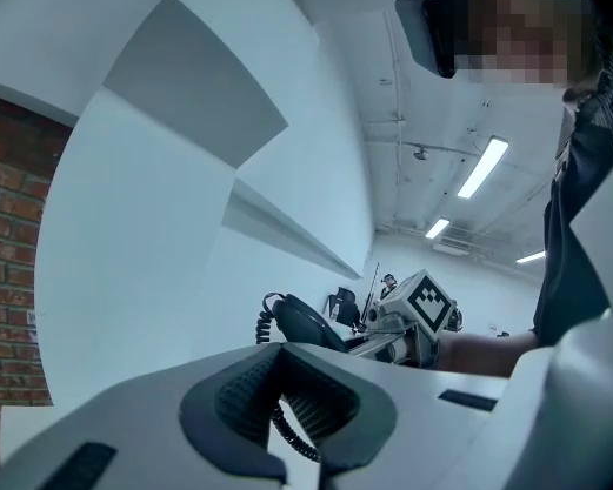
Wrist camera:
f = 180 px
i need the depth for the handset located at column 305, row 323
Use m. Just the number. 0.170
Pick the nearer of the spot at pixel column 404, row 121 and the spot at pixel column 271, row 268. spot at pixel column 271, row 268
How far off is the spot at pixel column 126, row 215 from whoever took this picture, in m? Just the number. 0.206
